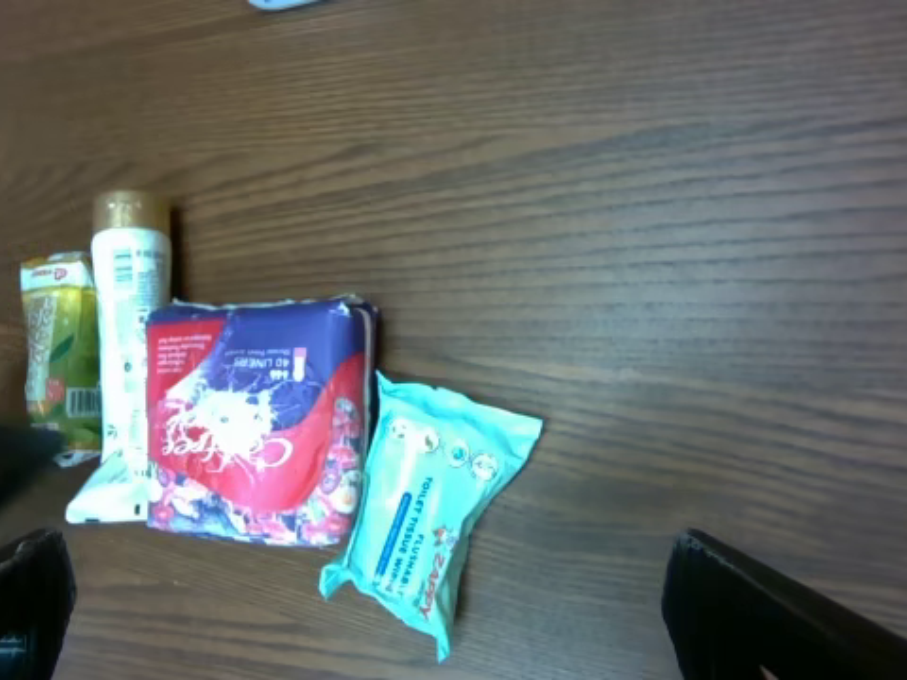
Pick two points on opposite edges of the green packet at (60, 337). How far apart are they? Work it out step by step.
Real size ~ 13.8 cm
Edge pixels: (57, 254), (65, 465)
Size in the image = sqrt((65 - 57)**2 + (465 - 254)**2) = 211 px
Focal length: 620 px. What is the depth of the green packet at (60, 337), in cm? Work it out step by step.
Distance = focal length * real size / size in the image = 620 * 13.8 / 211 = 40.5 cm
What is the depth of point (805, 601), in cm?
6.9
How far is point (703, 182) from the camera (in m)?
0.286
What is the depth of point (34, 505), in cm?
45.2
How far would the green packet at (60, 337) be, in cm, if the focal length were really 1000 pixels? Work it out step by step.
Distance = focal length * real size / size in the image = 1000 * 13.8 / 211 = 65.4 cm
